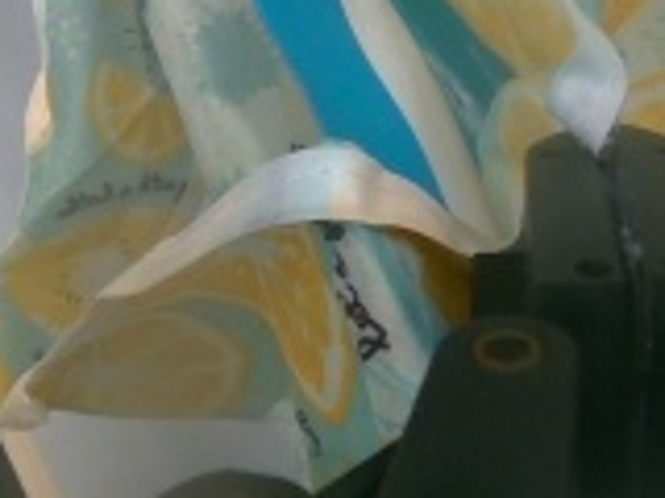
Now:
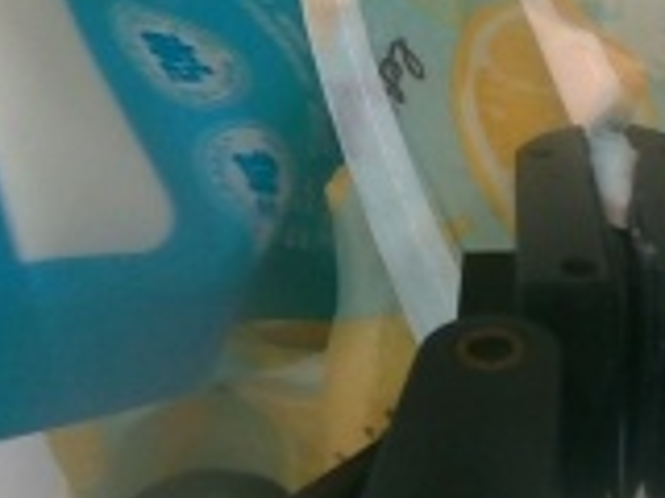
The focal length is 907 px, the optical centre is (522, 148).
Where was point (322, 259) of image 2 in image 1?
hidden
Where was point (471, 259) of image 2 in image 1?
on the gripper
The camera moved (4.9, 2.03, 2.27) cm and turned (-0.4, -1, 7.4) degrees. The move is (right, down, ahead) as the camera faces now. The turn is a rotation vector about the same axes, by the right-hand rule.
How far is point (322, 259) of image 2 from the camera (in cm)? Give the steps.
In image 1: hidden, so can't triangulate
Estimated depth ≈ 10.6 cm
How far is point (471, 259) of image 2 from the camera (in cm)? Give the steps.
In image 1: it moves with the camera, so can't triangulate
Estimated depth ≈ 9.2 cm
